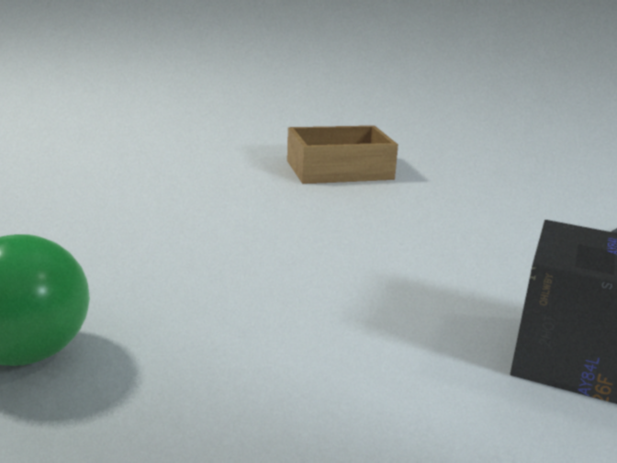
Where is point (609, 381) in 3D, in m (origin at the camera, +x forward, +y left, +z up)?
(0.340, -0.164, -0.082)

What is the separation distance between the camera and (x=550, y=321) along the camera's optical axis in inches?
13.46

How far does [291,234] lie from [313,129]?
200 millimetres

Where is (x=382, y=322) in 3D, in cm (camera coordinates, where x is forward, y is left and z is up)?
(41.2, -4.8, -5.9)

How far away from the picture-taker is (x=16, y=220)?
1.766ft

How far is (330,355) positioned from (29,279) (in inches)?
6.61

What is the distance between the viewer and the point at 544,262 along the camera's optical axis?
0.336 meters

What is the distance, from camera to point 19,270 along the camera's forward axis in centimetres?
32.8

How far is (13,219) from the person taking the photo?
21.24 inches

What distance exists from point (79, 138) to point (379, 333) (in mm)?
501

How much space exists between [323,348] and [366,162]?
0.306 m

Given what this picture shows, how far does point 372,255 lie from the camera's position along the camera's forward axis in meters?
0.501

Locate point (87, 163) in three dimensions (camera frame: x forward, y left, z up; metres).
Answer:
(0.675, 0.229, 0.071)

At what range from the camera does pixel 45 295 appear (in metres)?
0.331

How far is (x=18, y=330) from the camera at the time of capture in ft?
1.070

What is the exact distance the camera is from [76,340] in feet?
1.261
